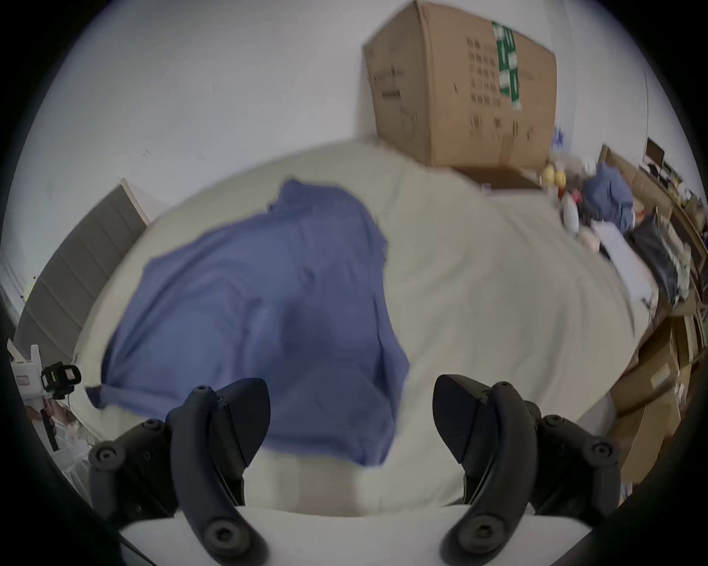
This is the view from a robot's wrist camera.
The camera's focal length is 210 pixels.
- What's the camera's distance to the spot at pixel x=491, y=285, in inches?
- Approx. 9.2 inches
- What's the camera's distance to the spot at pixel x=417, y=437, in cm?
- Approx. 14.7 centimeters
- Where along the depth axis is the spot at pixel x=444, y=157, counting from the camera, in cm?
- Approx. 47.2 centimeters
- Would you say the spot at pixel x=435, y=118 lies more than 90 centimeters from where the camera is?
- No
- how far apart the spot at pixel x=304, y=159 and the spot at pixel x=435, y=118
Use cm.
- Approx. 52.8 centimeters
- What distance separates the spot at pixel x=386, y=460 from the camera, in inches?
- Approx. 5.4 inches
